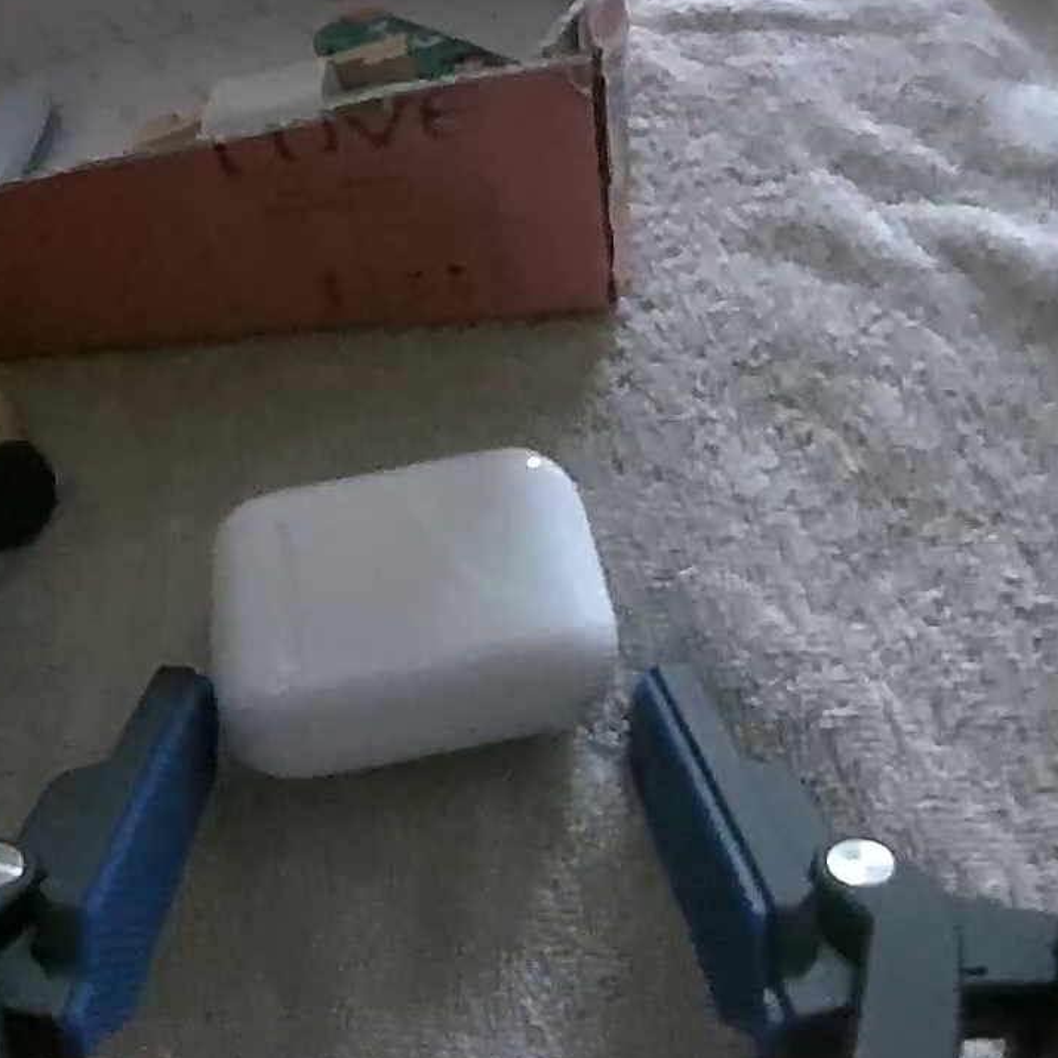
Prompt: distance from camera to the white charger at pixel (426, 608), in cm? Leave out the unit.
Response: 11.5

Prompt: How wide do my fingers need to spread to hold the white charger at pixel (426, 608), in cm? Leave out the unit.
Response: 5.3

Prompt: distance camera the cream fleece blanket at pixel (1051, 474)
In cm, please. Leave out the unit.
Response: 12.6

